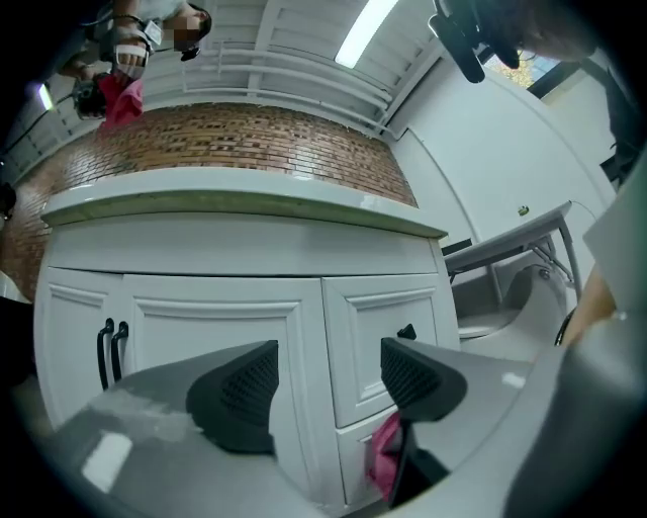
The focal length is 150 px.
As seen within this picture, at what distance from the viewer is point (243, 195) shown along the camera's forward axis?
170mm

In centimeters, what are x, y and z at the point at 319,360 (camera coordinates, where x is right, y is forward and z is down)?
(-0.7, 17.2, 12.6)

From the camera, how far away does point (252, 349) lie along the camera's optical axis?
0.236ft

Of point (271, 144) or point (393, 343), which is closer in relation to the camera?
point (393, 343)

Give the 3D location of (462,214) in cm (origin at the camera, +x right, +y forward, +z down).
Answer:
(102.5, 88.9, -34.1)

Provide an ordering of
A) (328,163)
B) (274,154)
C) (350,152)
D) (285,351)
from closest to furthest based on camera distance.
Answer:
(285,351) → (274,154) → (328,163) → (350,152)

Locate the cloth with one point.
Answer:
(384, 456)

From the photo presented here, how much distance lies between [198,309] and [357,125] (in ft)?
7.185

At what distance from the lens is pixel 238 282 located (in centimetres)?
16.8

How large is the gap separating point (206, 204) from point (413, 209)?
370mm

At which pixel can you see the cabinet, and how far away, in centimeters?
[203,325], 14.0 centimeters

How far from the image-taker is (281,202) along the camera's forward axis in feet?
0.630

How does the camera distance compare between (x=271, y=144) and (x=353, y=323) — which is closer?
(x=353, y=323)

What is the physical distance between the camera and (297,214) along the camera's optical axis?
0.217 m

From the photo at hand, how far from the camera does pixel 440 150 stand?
0.988m

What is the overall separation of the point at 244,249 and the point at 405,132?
2.073 m

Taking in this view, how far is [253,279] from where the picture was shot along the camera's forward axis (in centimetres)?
17.5

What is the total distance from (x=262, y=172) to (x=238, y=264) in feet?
0.420

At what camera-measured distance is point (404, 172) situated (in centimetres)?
136.7
